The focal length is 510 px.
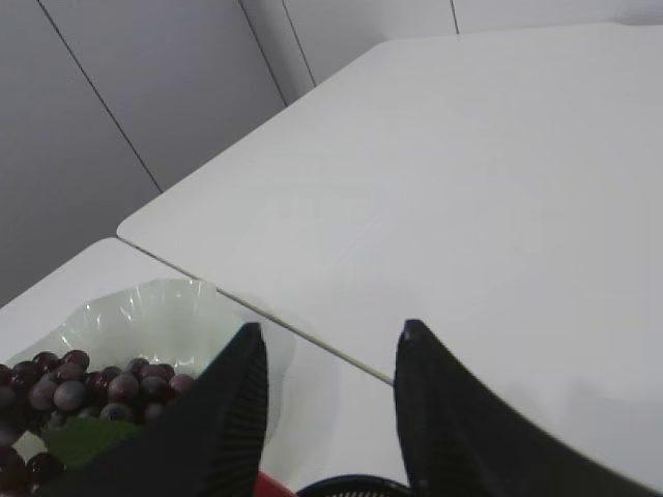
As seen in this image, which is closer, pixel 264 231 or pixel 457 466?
pixel 457 466

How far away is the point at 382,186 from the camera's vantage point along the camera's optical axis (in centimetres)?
54.2

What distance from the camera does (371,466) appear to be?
293 millimetres

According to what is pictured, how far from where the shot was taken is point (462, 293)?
378 millimetres

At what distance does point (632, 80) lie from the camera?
21.42 inches

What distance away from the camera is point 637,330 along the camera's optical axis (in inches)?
11.97

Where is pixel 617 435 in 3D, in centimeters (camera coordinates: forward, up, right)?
(25.9, -10.5, 14.4)

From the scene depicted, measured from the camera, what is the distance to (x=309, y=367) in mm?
372

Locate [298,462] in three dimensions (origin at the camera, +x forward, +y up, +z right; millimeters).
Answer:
(312, -143, -21)

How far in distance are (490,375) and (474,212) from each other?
0.175 meters

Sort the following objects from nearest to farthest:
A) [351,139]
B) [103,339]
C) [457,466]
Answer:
[457,466]
[103,339]
[351,139]

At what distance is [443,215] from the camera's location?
1.521ft

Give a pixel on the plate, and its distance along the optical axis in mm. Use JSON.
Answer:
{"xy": [156, 316], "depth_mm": 423}

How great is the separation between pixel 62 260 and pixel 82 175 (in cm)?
17.3

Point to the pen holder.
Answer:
[356, 488]

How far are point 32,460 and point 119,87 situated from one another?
2.798ft

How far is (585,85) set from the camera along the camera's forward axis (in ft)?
1.865

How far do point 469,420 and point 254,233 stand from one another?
1.617 feet

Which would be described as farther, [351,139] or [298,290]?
[351,139]
